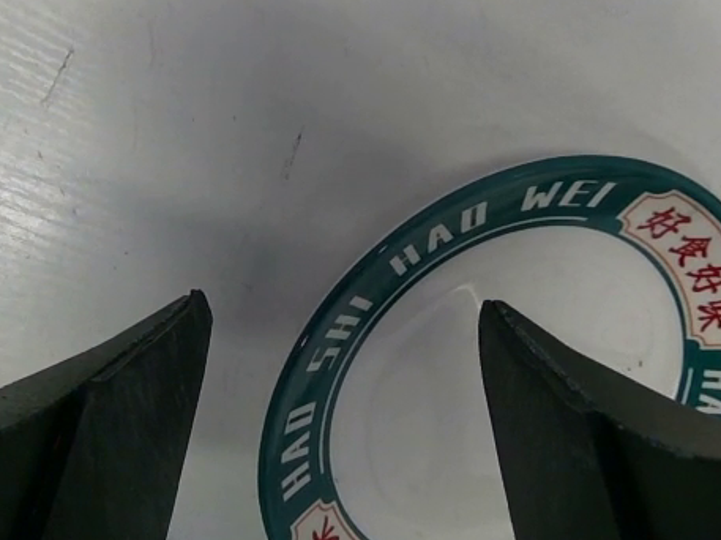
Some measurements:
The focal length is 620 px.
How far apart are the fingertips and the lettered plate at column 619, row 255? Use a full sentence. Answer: Distance from the claw tips to the lettered plate at column 619, row 255 is estimated at 12.8 centimetres.
